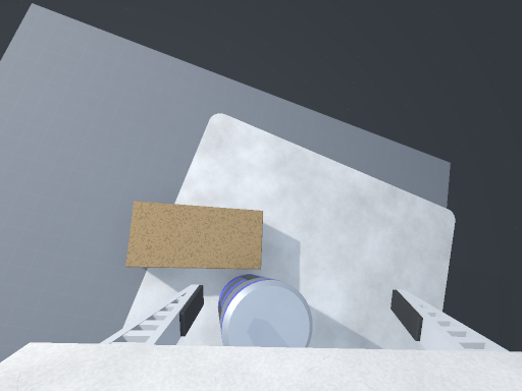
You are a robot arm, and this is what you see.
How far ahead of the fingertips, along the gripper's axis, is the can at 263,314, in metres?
0.032 m
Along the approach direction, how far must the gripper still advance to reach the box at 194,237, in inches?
4.1 in
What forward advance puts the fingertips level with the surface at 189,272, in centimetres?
13.7 cm
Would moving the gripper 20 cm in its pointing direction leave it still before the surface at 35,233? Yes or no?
no
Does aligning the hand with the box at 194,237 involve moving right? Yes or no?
no
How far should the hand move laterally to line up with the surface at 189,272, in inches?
4.4 in to the left
